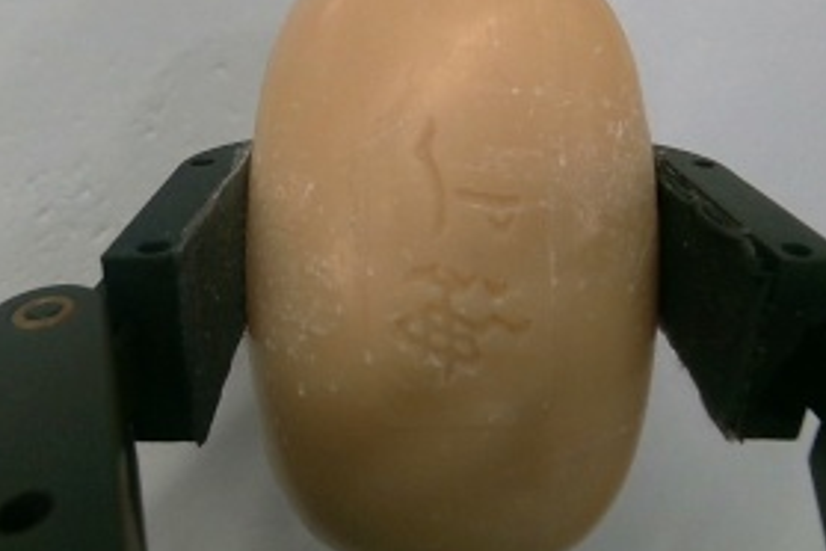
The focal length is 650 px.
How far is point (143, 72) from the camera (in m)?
0.134
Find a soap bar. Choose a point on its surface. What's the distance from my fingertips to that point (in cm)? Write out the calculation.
Where the fingertips would meet: at (434, 176), depth ≈ 10.8 cm
Soap bar: at (454, 232), depth ≈ 7.5 cm
Forward = object depth - fingertip depth = 7.5 - 10.8 = -3.3 cm
Right of the fingertips ≈ 0.1 cm
Down from the fingertips ≈ 0.8 cm
Straight-line distance = √(forward² + right² + down²) = √((-3.3)² + 0.1² + 0.8²) = 3.4 cm
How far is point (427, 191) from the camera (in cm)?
7.5
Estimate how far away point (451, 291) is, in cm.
7.5
